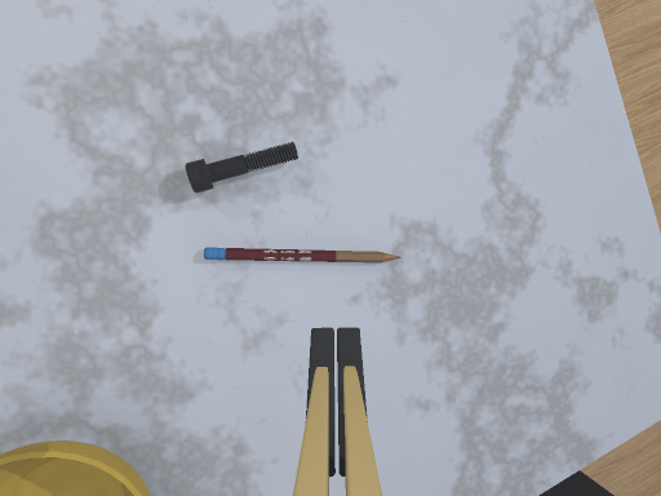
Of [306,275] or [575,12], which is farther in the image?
[575,12]

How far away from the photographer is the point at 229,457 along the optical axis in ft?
0.906

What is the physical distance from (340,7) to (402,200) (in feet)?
0.435

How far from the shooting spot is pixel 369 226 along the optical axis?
287 mm

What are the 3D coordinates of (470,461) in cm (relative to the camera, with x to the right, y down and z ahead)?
(10.6, 16.1, 31.7)

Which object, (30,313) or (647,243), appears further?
(647,243)

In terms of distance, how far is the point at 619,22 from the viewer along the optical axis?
3.557 feet

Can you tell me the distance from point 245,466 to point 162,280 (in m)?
0.136

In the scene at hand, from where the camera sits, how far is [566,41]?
1.019ft

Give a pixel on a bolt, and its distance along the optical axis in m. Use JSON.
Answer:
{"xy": [236, 165], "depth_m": 0.250}

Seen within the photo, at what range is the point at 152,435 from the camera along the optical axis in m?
0.265

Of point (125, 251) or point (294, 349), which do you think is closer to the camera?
point (125, 251)

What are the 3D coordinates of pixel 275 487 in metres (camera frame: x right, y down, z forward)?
(-0.037, 0.163, 0.285)

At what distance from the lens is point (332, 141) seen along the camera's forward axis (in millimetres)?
277

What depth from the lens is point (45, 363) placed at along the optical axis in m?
0.249

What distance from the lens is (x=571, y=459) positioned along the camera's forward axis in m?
0.337

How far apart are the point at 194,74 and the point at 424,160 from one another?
159mm

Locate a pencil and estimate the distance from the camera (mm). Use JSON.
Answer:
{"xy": [296, 255], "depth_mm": 270}

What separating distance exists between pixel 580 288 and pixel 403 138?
185mm
